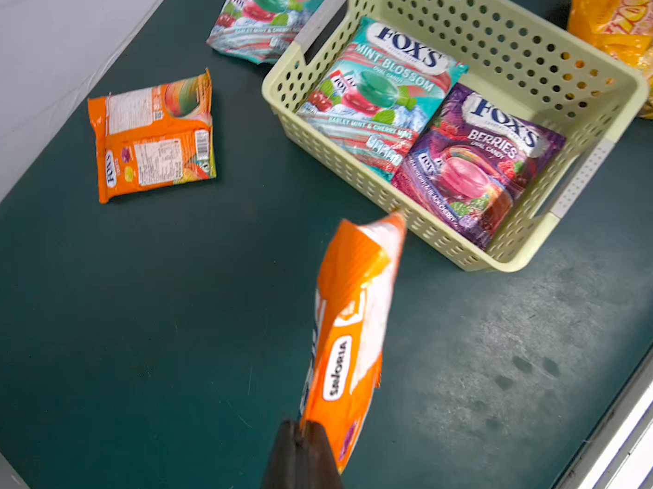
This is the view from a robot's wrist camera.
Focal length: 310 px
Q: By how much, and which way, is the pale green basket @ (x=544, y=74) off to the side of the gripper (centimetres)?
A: 25.1 cm right
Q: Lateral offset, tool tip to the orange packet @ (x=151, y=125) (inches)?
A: 6.9 in left
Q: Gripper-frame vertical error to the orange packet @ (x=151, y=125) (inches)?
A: 2.3 in up
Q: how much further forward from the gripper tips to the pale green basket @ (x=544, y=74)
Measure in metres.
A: 0.308 m
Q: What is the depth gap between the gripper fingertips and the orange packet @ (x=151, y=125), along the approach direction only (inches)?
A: 13.0 in
